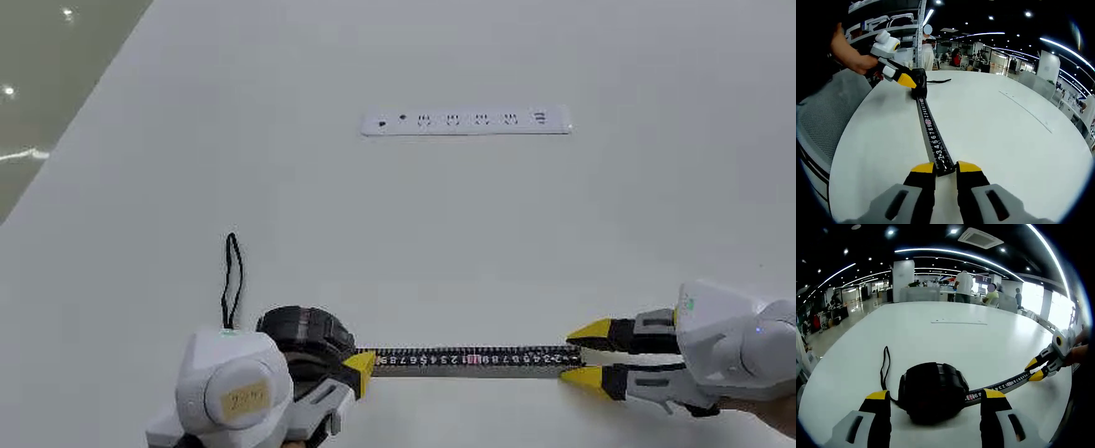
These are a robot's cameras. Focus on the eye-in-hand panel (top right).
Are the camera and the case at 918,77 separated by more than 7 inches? yes
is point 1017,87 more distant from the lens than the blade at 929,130 yes
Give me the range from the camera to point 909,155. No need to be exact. 14 centimeters
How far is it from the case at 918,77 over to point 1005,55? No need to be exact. 656 centimeters
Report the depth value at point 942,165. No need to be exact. 11 centimeters
